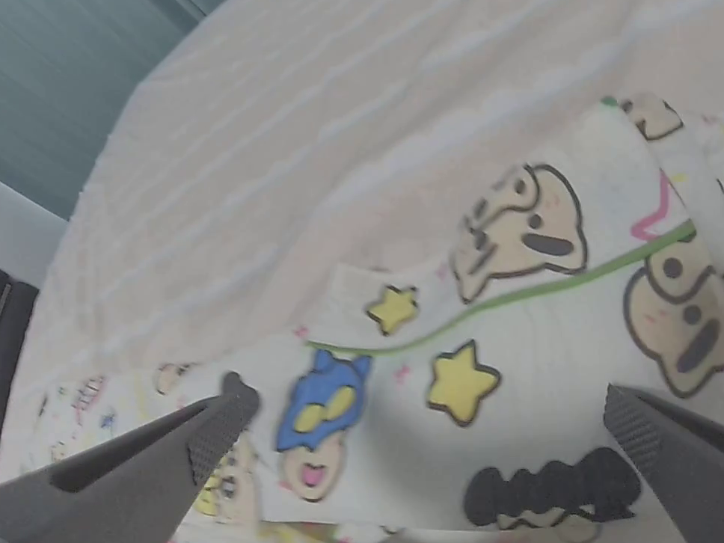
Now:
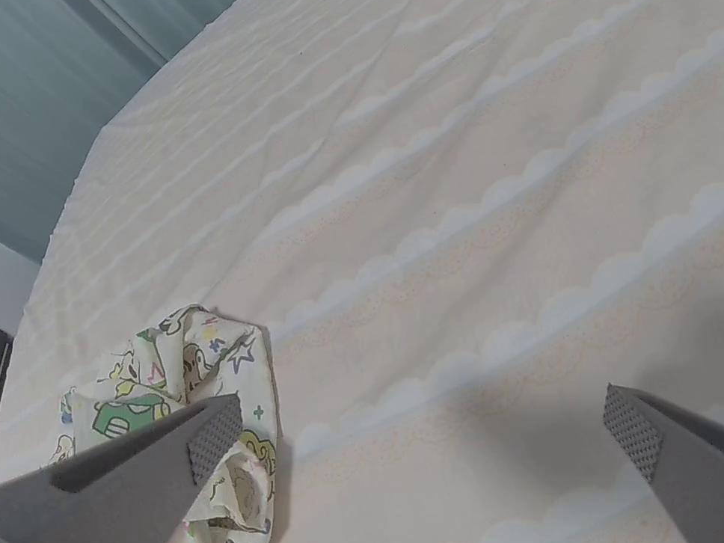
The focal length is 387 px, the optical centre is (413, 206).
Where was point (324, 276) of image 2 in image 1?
[420, 260]
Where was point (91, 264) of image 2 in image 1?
[117, 225]
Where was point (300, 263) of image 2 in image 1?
[381, 239]
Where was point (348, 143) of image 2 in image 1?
[444, 83]
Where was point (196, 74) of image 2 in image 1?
[239, 23]
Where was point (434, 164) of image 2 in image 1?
[579, 112]
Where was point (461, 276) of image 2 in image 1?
hidden
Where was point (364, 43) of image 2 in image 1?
out of view
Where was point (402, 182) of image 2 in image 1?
[533, 135]
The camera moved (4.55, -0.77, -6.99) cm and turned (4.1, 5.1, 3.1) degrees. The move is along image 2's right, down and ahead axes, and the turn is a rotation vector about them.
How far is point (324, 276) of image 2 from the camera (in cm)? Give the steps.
Match in image 1: (420, 260)
Lens distortion: small
Without the rotation = (420, 260) rotated by (-4.1, -5.1, -3.1) degrees = (389, 289)
Shift in x = 389 - 324 = 65 px
Pixels from centre = 389 - 413 = -24 px
Depth = (focal length * move right - pixels from centre * move ahead) / shift = (387 * 4.55 - (-24) * (-6.99)) / 65 = (1760.85 - 167.76) / 65 = 1593.09 / 65 = 24.5 cm
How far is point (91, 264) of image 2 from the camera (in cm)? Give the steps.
Match in image 1: (117, 225)
Lens distortion: too large to triangulate
Depth by eye ~ 49.8 cm
